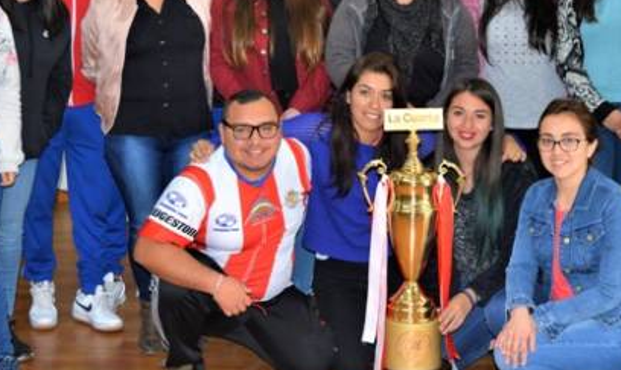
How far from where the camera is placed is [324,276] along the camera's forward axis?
3499mm

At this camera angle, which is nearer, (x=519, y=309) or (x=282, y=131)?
(x=519, y=309)

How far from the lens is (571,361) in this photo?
2912 millimetres

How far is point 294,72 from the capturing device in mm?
3619

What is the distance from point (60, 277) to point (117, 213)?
775 mm

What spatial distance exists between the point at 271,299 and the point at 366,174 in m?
0.52

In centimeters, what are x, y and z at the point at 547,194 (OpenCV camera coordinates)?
(67, 3, 299)

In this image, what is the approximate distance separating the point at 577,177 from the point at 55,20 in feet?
5.88

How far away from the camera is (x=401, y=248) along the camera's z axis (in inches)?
116

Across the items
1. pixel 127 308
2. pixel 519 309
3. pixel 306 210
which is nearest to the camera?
pixel 519 309

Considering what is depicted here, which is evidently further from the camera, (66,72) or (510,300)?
(66,72)

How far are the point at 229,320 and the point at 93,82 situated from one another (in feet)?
3.39

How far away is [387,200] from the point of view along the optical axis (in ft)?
9.95

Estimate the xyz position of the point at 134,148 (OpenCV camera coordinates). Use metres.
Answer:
(-0.59, -0.12, 3.64)

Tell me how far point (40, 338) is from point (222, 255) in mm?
1007

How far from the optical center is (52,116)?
367 centimetres

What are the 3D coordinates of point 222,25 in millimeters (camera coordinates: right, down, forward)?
(-294, -539, 3600)

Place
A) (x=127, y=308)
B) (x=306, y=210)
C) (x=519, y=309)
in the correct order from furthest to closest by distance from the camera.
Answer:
(x=127, y=308) > (x=306, y=210) > (x=519, y=309)

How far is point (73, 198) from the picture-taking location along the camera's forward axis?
4.03 metres

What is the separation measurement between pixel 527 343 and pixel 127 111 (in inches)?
61.7

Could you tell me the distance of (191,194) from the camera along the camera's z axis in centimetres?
315

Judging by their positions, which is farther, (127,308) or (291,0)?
(127,308)

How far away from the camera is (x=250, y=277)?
3345mm
